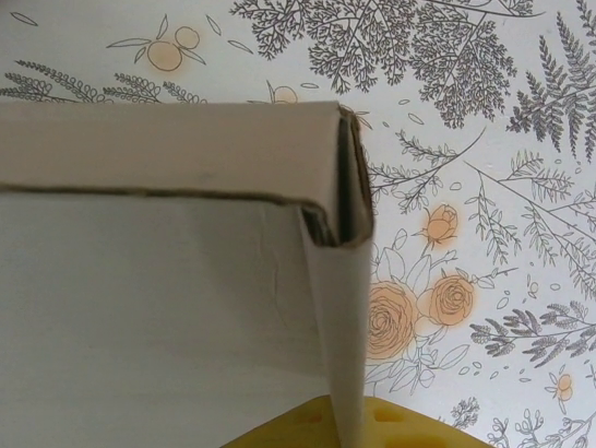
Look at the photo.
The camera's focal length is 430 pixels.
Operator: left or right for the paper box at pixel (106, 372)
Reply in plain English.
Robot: The lateral correction needed for the paper box at pixel (106, 372) is to the left.
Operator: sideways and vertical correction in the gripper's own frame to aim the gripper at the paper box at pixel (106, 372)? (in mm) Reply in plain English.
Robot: To center the paper box at pixel (106, 372) on the tool axis, the gripper moves 83 millimeters to the left and 27 millimeters down.
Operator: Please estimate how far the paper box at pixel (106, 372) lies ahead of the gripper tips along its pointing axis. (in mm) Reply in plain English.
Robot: The along-axis distance from the fingertips to the paper box at pixel (106, 372) works out to 48 millimeters.
